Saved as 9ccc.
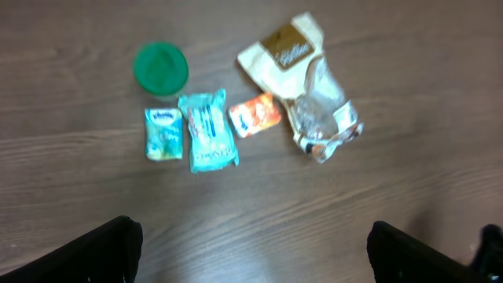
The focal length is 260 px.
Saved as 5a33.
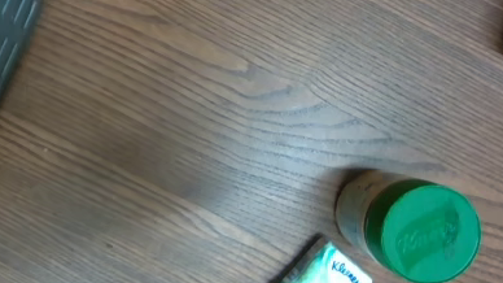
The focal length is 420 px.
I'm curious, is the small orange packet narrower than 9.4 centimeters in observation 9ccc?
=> yes
